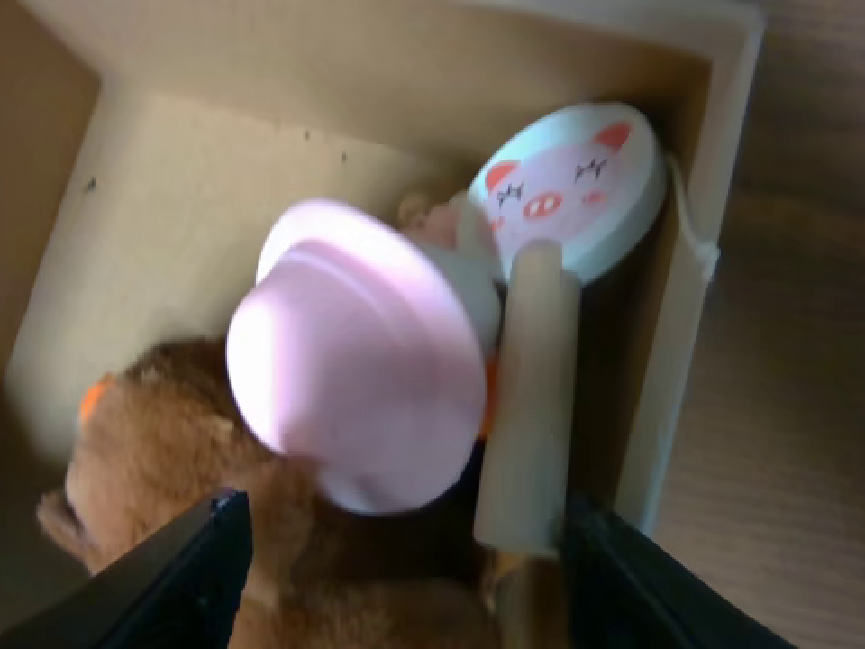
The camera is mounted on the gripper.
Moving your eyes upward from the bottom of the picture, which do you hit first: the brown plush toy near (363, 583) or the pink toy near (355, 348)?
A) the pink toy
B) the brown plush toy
B) the brown plush toy
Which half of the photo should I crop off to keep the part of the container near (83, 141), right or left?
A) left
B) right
B) right
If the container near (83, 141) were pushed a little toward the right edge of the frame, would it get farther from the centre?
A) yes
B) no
B) no
